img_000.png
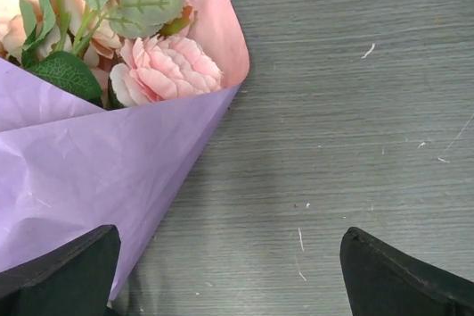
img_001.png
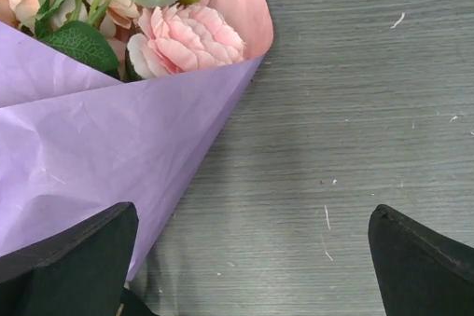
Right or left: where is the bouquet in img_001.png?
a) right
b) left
b
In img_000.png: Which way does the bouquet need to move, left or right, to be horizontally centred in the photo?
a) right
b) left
a
